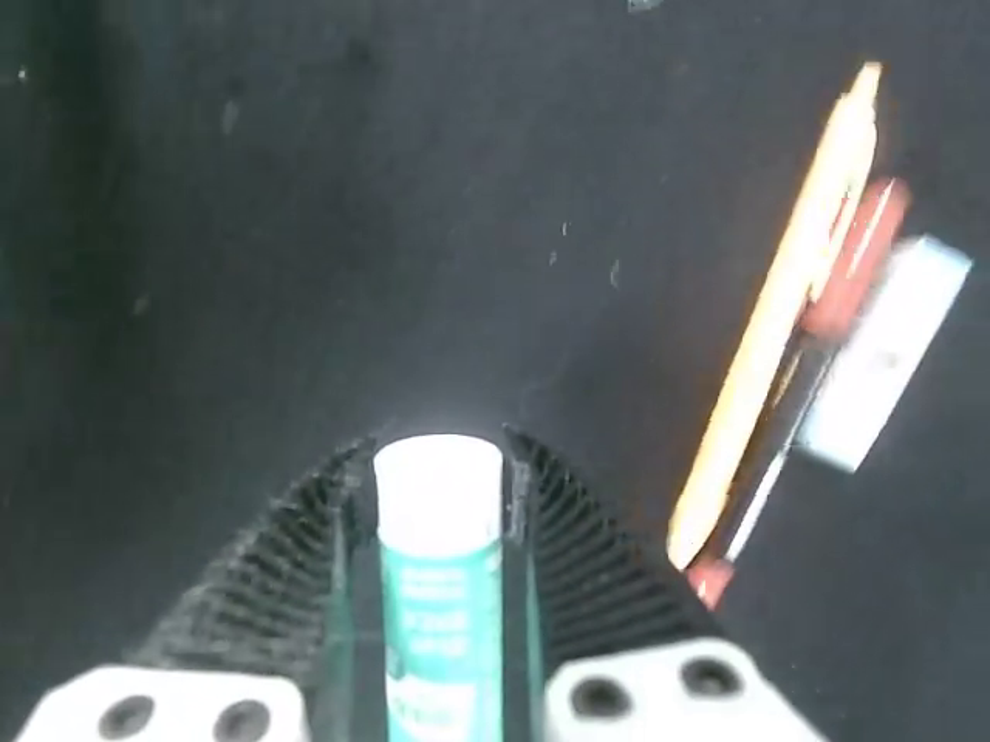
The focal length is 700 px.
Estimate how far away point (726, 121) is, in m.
0.186
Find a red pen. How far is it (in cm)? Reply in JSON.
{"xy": [850, 279], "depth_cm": 18.8}
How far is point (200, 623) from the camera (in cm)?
8.6
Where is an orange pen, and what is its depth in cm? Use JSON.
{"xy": [781, 309], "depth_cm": 18.8}
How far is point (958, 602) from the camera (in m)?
0.208
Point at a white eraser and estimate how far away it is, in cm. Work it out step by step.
Pixel: (882, 373)
Endpoints: (824, 459), (941, 243)
Size in the image = √((941 - 824)² + (459 - 243)²) = 246 px
True size ≈ 6.7 cm
Depth = focal length × true size / size in the image = 700 × 6.7 / 246 = 19.1 cm
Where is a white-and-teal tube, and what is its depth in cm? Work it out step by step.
Pixel: (441, 620)
Endpoints: (382, 588), (501, 588)
Size in the image = 501 - 382 = 119 px
True size ≈ 2.1 cm
Depth = focal length × true size / size in the image = 700 × 2.1 / 119 = 12.4 cm
